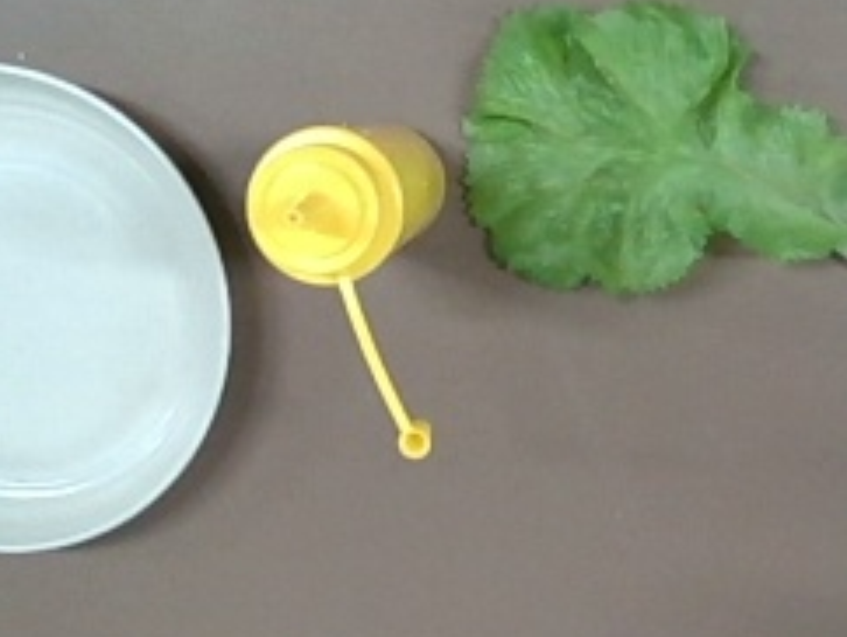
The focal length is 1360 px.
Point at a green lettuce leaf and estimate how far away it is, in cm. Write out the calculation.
Location: (628, 148)
Opposite edges: (467, 159), (837, 132)
Span in pixels = √((837 - 467)² + (159 - 132)²) = 371 px
Physical span ≈ 14.2 cm
Depth = focal length × physical span / span in pixels = 1360 × 14.2 / 371 = 52.1 cm
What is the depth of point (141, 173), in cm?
53.2
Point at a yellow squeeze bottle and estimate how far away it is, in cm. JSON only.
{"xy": [341, 194], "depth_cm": 39.0}
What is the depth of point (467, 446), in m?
0.560
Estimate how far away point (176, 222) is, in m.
0.536
